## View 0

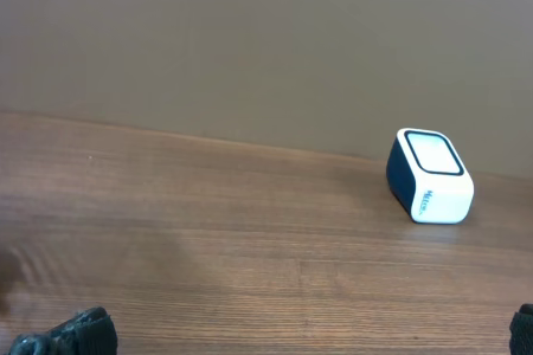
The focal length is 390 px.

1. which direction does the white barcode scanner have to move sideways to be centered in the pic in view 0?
Left
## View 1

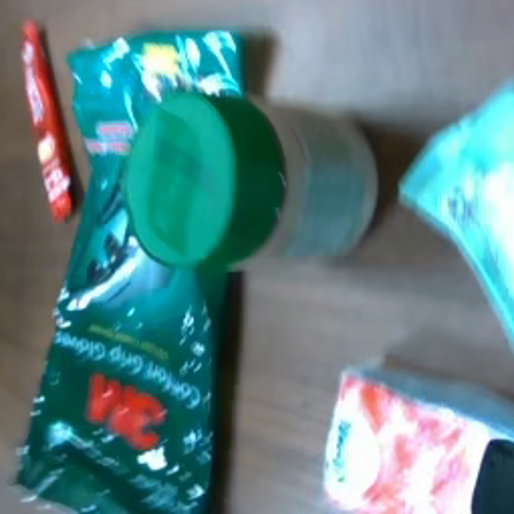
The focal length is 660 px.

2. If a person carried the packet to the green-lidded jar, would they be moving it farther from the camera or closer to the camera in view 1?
Closer
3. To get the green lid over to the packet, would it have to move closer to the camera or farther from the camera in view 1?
Farther
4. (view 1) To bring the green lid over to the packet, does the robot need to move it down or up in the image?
Down
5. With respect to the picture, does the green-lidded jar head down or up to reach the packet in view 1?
Down
